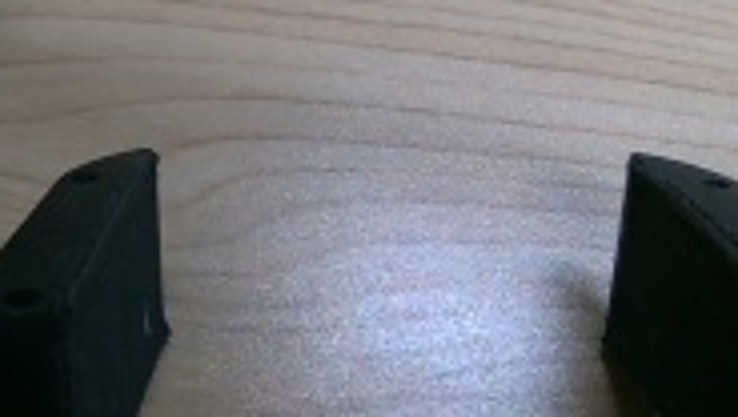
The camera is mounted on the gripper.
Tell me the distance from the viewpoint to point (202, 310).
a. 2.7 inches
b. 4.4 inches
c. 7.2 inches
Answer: b
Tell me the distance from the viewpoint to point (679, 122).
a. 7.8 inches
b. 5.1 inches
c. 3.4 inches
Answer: b
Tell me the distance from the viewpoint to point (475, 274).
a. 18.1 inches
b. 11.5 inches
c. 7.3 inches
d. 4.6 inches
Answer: d
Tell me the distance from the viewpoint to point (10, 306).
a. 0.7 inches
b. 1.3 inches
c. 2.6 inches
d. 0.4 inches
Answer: c
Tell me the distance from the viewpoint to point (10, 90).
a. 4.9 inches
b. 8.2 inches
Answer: a
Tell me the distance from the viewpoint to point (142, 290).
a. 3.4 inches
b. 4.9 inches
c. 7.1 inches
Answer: a
